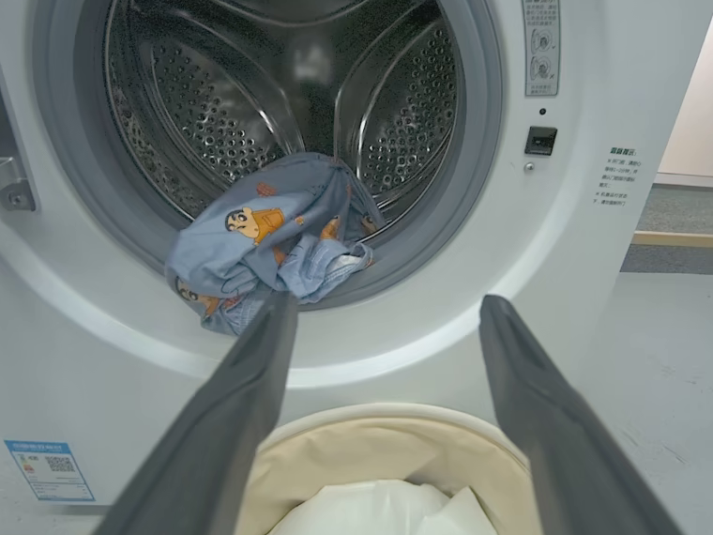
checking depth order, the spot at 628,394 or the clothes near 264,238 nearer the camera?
Pretty sure it's the clothes near 264,238.
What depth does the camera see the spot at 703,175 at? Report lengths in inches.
The camera is 51.7 in from the spot at 703,175.
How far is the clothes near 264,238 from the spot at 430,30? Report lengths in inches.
Straight line: 15.9 in.
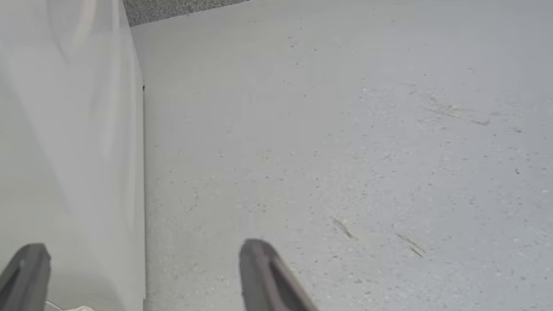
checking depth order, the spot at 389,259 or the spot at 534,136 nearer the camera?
Pretty sure it's the spot at 389,259.
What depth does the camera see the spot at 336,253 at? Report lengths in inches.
The camera is 21.8 in from the spot at 336,253.
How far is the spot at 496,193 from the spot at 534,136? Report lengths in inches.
Straight line: 4.3 in.
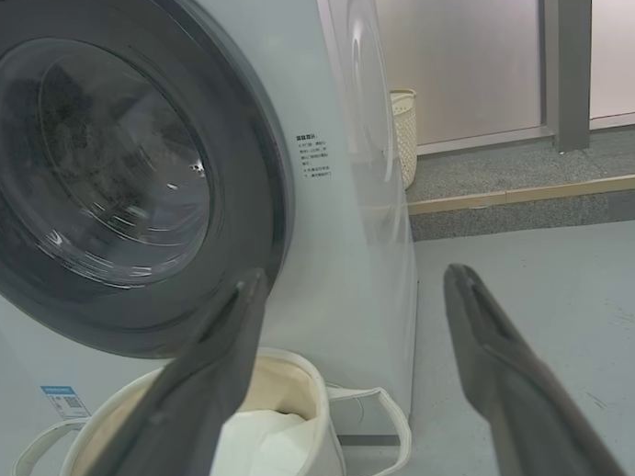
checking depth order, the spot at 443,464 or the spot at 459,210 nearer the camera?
Pretty sure it's the spot at 443,464.
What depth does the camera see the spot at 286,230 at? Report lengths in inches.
The camera is 19.5 in from the spot at 286,230.
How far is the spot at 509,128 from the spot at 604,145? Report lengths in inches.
Straight line: 10.8 in.
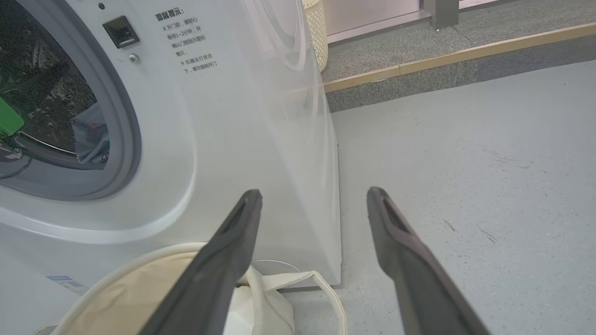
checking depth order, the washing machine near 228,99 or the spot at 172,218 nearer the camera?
Pretty sure it's the washing machine near 228,99.
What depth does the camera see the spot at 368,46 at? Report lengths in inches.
The camera is 40.3 in from the spot at 368,46.
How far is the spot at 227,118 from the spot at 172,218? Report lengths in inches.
Straight line: 8.0 in.
